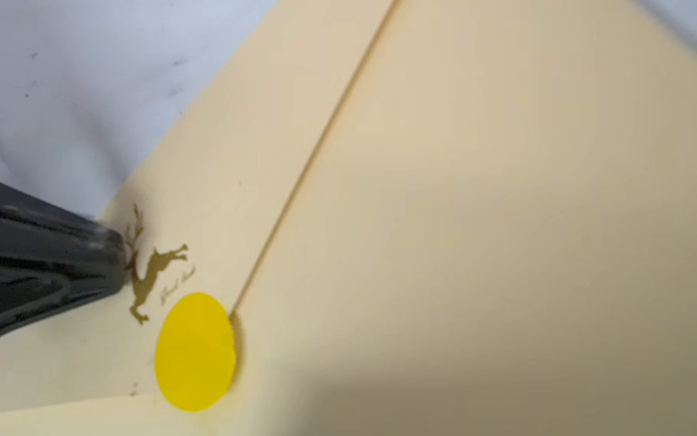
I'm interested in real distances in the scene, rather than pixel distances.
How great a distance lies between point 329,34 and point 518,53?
0.04m

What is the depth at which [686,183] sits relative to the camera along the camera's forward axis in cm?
8.1

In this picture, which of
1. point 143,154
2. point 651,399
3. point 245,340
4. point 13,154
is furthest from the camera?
point 13,154

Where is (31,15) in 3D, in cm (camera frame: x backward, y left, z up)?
(-16.3, 11.4, 6.8)

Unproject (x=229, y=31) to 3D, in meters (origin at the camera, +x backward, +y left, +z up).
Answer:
(-0.120, 0.030, 0.042)

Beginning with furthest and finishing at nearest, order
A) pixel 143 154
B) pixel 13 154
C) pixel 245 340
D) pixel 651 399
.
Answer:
pixel 13 154 → pixel 143 154 → pixel 245 340 → pixel 651 399

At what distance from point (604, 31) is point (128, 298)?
113 millimetres

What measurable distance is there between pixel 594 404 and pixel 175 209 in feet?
0.30

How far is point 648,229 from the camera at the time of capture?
0.270 ft

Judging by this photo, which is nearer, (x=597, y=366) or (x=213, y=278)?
(x=597, y=366)

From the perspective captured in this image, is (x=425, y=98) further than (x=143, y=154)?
No

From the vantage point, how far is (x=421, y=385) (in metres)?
0.09

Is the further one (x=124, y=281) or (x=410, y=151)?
(x=124, y=281)

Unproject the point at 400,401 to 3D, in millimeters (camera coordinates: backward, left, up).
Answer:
(-94, -8, -30)

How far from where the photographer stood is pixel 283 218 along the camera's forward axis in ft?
0.35

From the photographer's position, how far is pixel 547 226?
0.287 ft

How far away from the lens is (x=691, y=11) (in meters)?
0.08

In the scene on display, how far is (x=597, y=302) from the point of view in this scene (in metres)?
0.08

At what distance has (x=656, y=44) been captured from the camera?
0.274 ft

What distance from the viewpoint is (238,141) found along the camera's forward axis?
0.375 feet

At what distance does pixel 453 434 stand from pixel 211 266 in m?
0.06

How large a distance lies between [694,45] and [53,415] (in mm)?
161

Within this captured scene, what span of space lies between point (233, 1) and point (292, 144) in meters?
0.04
